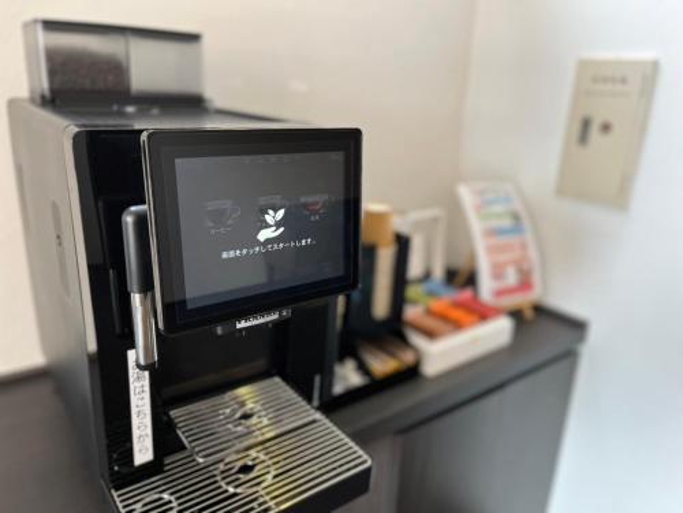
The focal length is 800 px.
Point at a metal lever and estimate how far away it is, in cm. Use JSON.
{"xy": [140, 283], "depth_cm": 81.5}
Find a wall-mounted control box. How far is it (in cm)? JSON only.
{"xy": [607, 129], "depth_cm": 147.4}
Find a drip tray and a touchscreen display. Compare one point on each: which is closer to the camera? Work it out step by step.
Drip tray: pixel (241, 419), depth ~ 103.0 cm
Touchscreen display: pixel (249, 219), depth ~ 85.0 cm
Compare the depths: 85.0 < 103.0
Closer: touchscreen display
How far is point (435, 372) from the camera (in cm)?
136.5
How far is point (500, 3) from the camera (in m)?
1.65
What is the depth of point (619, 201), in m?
1.48
